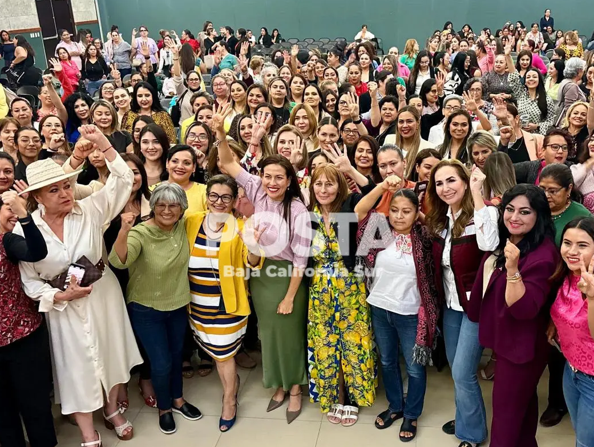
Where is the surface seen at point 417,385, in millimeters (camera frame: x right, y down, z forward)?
(715, 960, 3452)

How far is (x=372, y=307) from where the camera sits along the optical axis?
3.45 m

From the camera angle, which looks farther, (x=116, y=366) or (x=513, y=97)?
(x=513, y=97)

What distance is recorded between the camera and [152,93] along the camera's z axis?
5966mm

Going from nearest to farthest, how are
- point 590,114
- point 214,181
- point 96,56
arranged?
point 214,181
point 590,114
point 96,56

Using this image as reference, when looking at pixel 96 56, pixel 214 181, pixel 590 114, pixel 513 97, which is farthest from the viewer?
pixel 96 56

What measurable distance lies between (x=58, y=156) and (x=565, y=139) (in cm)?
342

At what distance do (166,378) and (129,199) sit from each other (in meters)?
1.15

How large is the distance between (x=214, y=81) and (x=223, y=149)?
107 inches

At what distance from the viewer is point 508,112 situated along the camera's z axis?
4.46m

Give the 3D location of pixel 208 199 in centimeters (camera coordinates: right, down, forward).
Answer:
(-51, -14, 341)

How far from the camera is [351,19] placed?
20486mm

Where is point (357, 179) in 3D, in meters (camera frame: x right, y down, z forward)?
(0.37, -0.27, 3.57)

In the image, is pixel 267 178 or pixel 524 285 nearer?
pixel 524 285

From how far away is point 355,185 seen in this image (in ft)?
12.1

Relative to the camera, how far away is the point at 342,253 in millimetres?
3402

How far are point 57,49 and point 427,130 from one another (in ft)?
25.2

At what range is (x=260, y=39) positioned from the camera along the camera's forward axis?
1828 cm

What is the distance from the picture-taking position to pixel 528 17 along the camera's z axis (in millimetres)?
19512

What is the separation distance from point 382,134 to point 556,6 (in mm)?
17174

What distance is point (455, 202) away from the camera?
3.03m

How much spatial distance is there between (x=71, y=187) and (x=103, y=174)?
3.05ft

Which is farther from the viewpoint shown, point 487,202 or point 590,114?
point 590,114
